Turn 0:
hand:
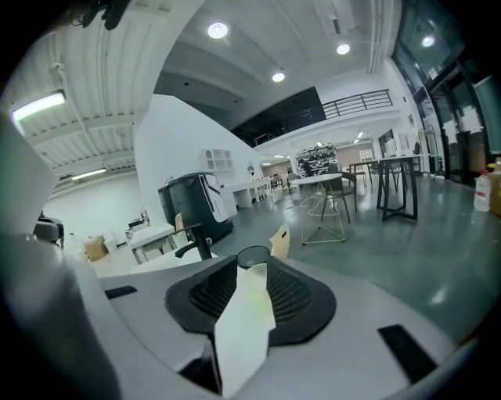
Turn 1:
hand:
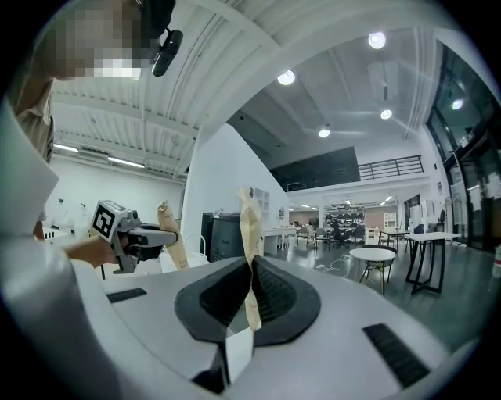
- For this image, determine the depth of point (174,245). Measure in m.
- 0.23 m
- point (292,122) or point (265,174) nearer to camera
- Point (265,174)
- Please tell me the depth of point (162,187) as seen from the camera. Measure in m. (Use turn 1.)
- 3.92 m
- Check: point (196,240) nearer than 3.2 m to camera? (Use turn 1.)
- Yep
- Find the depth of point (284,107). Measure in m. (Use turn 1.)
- 5.00 m
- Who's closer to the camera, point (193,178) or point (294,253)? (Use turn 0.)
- Point (294,253)
